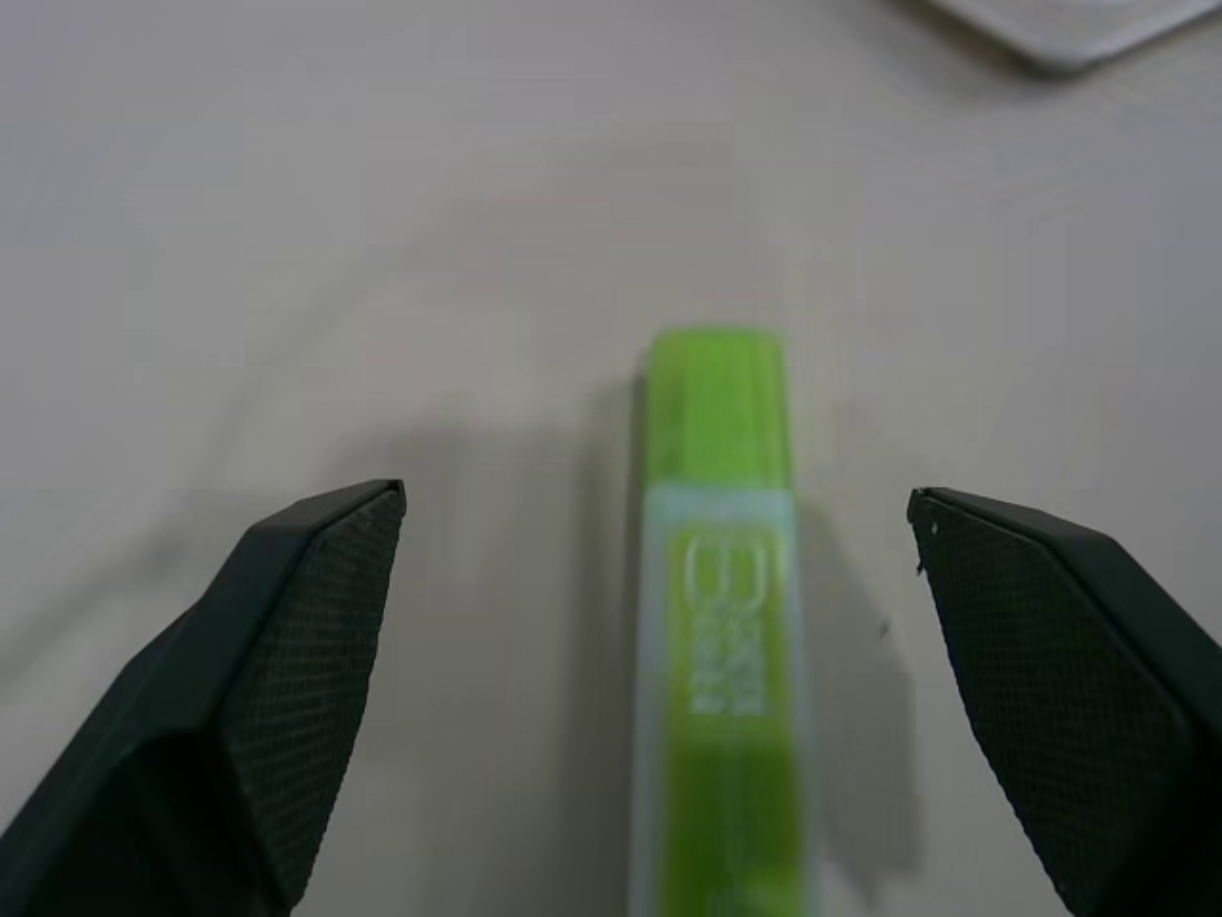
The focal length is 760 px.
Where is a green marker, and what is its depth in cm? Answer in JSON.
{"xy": [722, 803], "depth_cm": 9.6}
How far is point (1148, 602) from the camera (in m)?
0.066
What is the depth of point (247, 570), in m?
0.070
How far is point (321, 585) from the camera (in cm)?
7.5
